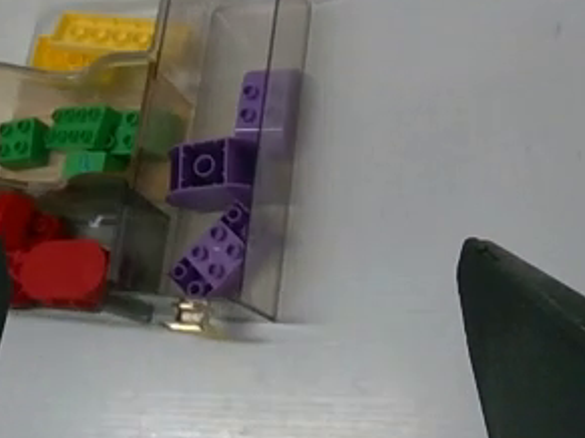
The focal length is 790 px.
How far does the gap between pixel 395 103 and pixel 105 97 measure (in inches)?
7.95

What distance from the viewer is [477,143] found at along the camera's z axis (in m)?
0.466

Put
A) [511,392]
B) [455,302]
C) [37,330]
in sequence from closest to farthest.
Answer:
1. [511,392]
2. [455,302]
3. [37,330]

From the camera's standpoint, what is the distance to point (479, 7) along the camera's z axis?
49.2 cm

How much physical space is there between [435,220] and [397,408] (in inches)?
4.24

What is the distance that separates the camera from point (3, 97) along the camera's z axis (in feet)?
1.768

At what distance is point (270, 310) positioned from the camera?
0.470 meters

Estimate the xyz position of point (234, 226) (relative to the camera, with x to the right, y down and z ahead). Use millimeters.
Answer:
(-36, 4, 479)

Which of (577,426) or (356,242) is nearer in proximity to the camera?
(577,426)

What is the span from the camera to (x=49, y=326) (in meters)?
0.522

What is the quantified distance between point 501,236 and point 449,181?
0.144ft

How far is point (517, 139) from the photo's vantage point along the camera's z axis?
18.09 inches

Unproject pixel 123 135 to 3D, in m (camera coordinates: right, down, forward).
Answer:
(-0.111, -0.055, 0.514)

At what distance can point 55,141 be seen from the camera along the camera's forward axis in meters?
0.543

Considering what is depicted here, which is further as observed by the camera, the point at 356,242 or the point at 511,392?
the point at 356,242

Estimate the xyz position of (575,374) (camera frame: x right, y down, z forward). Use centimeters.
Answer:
(3.4, 1.9, 9.8)

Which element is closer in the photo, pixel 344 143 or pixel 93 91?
pixel 344 143

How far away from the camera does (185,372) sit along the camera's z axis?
1.583 ft

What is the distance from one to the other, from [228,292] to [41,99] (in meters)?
0.211

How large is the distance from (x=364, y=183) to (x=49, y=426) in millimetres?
250

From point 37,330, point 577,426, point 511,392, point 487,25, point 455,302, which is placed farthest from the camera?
point 37,330

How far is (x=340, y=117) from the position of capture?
0.499 m

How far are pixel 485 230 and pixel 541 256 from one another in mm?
33
